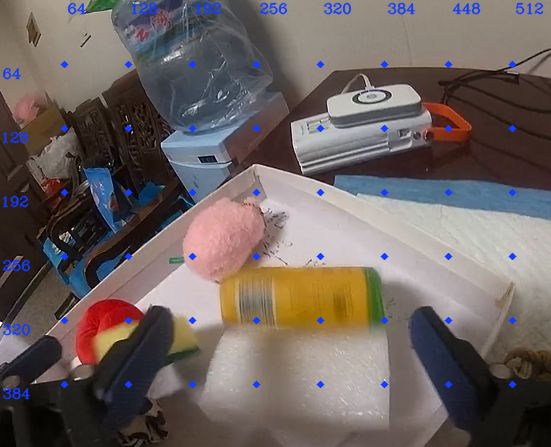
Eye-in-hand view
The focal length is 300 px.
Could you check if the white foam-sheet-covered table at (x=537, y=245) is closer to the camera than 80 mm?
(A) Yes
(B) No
(B)
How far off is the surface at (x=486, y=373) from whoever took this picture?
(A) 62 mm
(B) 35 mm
(A)
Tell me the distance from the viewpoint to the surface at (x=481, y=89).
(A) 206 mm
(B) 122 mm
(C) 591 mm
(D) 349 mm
(D)
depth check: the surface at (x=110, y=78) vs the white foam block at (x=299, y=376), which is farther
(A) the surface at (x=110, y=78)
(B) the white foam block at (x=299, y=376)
(A)
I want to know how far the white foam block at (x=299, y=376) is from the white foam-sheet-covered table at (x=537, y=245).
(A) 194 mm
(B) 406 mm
(A)
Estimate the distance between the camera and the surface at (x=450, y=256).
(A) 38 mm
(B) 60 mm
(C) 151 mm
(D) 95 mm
(C)
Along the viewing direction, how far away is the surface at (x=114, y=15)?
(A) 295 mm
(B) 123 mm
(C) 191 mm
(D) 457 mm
(D)
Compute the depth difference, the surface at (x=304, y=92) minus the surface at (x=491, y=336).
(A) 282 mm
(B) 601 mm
(B)
